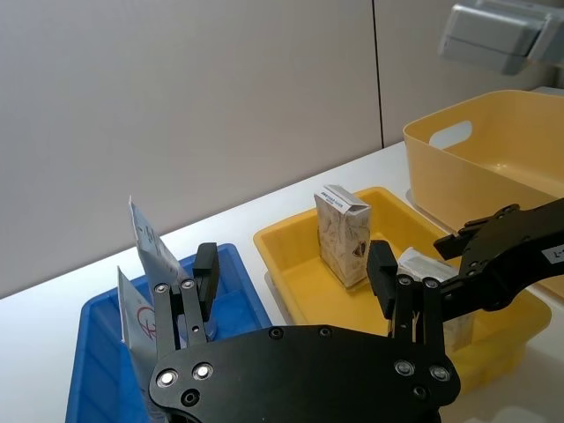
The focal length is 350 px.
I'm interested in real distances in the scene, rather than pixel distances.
Distance (pixel (166, 211), pixel (472, 183)) = 44.7 centimeters.
camera range to pixel (472, 183) = 39.8 centimeters.
range to pixel (96, 34) = 42.5 centimeters.
sensor-to-pixel (492, 83) distance = 78.3 centimeters.
depth of pixel (41, 396) = 39.0 centimeters.
pixel (247, 133) camera depth = 57.5 centimeters.
range pixel (96, 34) to pixel (256, 140) = 26.8 centimeters.
d(pixel (492, 83), pixel (247, 133)) = 59.9 centimeters.
